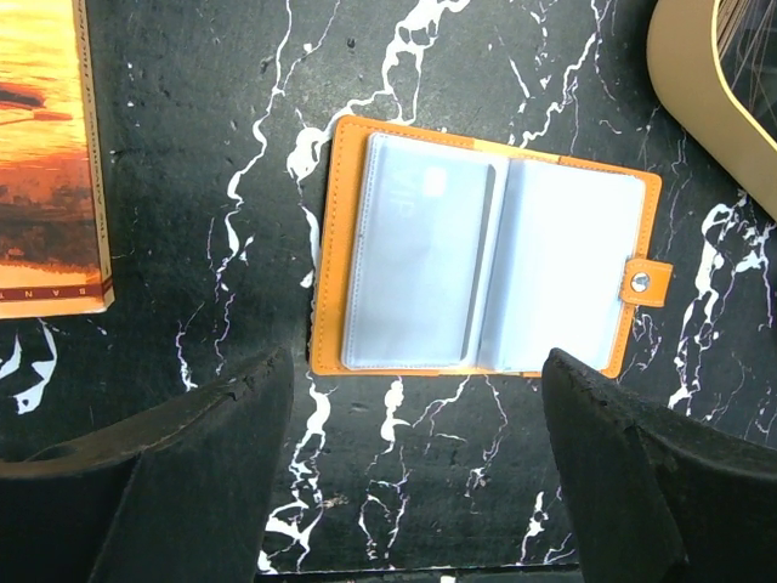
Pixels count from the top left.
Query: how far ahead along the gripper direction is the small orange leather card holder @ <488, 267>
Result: Approx. 2.9 in.
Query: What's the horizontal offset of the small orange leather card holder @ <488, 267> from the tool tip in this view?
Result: 1.2 in to the right or so.
